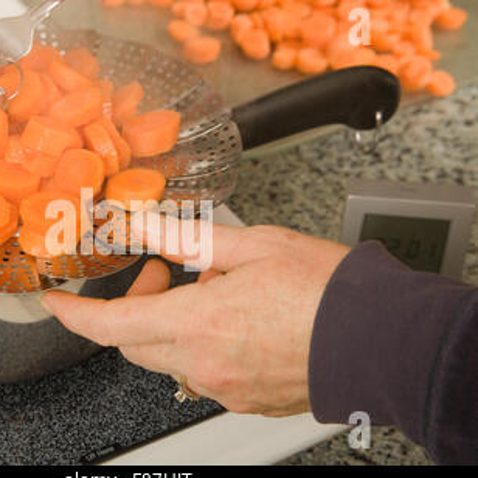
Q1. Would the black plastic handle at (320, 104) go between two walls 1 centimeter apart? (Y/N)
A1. N

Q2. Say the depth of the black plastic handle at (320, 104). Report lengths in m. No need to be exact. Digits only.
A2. 0.68

